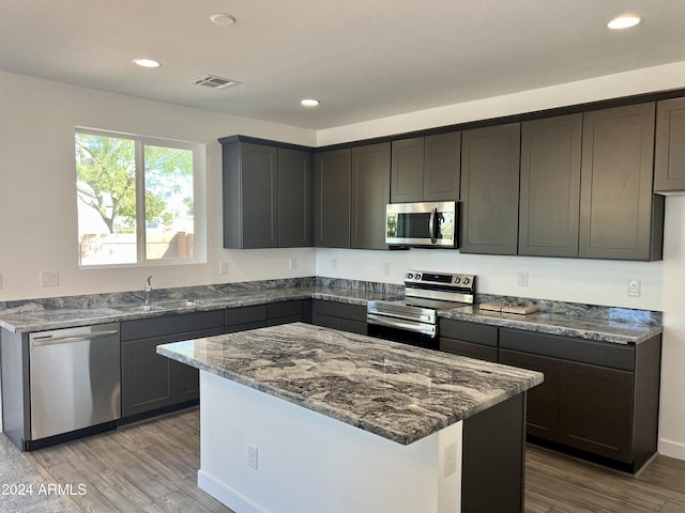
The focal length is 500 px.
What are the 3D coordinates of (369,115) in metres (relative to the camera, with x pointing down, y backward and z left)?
(-1.36, -4.87, -0.26)

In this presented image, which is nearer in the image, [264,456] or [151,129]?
[264,456]

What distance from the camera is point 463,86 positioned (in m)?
3.79

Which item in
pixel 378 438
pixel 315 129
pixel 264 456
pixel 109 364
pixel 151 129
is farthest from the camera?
pixel 315 129

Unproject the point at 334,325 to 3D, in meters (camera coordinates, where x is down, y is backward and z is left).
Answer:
(0.65, -4.76, 0.08)

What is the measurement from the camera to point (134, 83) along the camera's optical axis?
3.78 m

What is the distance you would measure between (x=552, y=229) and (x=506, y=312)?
70 cm

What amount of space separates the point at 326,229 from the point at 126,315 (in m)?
2.18

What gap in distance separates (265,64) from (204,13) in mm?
832

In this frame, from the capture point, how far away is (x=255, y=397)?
2.44 m

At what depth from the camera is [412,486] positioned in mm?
1802

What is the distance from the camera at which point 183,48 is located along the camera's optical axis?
2.99 m

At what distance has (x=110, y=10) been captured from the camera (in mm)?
2465

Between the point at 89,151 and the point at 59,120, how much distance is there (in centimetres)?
34

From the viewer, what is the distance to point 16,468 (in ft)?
10.2

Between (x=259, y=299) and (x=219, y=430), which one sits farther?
(x=259, y=299)

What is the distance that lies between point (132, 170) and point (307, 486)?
3186mm

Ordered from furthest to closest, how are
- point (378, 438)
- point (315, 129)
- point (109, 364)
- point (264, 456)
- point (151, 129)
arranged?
point (315, 129), point (151, 129), point (109, 364), point (264, 456), point (378, 438)

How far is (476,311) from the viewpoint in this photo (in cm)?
388

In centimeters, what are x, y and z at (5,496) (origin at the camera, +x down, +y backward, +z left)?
(132, -278, 185)

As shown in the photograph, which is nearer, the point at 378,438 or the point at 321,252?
the point at 378,438

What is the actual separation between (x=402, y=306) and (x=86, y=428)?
251 centimetres

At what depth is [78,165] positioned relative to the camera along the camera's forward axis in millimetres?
4008
